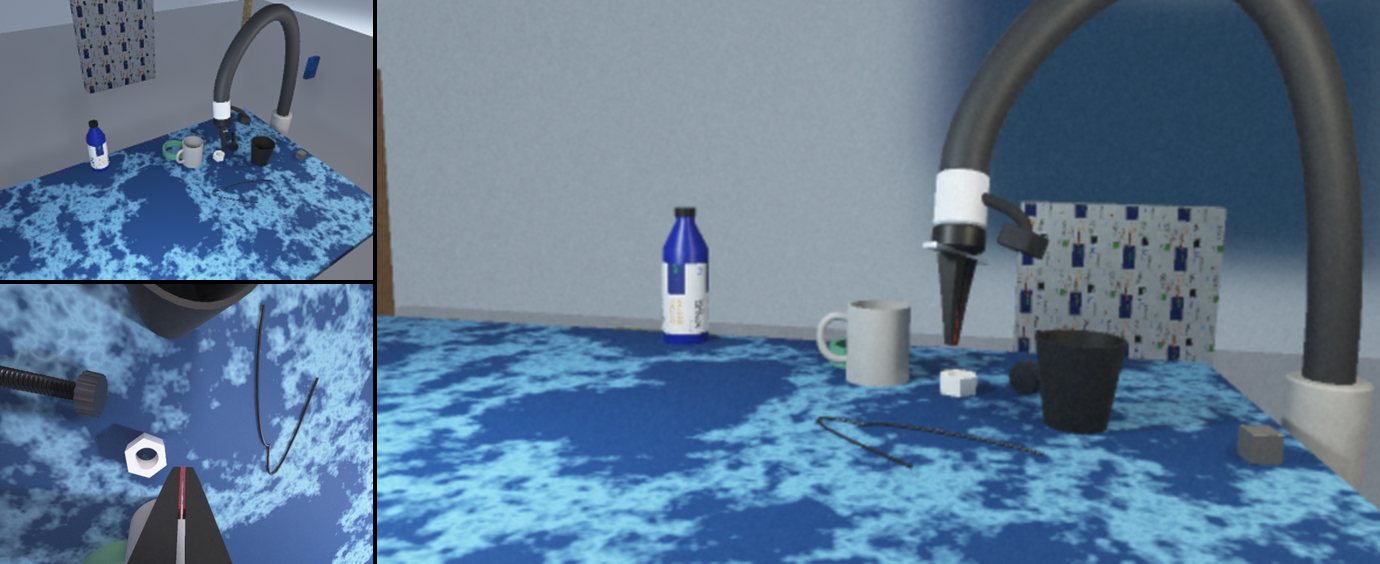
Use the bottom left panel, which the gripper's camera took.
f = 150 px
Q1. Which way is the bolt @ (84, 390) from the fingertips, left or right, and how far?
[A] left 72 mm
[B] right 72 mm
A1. A

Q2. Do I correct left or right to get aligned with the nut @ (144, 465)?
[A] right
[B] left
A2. B

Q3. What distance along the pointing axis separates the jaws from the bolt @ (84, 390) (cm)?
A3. 1.1 cm.

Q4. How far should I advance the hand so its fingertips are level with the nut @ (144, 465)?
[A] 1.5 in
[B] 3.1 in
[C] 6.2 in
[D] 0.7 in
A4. A

